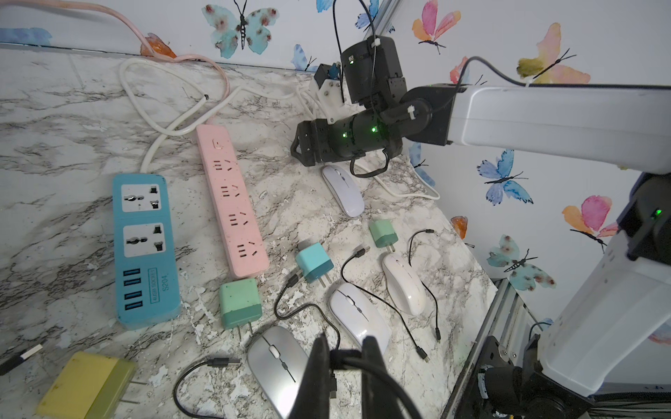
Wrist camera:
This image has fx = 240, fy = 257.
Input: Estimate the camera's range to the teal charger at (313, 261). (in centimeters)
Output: 34.4 centimeters
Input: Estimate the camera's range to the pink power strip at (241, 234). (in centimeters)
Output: 30.9 centimeters
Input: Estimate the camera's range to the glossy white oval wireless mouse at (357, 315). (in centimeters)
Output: 34.2 centimeters
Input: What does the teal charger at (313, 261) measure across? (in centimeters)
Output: 4.3 centimeters
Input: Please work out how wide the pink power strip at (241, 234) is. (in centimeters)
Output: 4.5 centimeters
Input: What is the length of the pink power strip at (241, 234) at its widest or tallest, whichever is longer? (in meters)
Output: 0.229 meters
